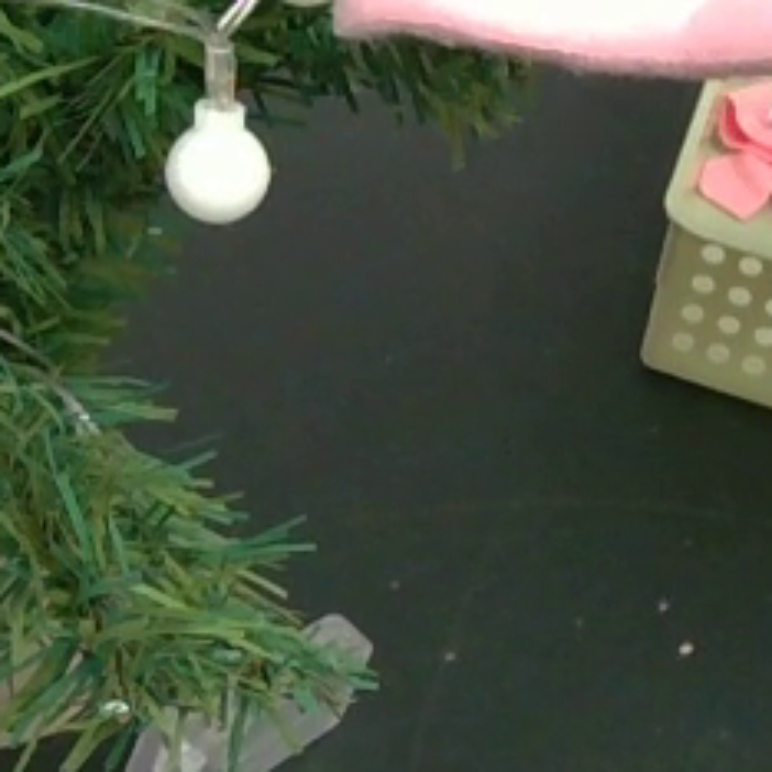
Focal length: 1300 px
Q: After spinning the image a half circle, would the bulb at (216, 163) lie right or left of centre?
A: Right
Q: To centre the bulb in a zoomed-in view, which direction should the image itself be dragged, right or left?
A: Right
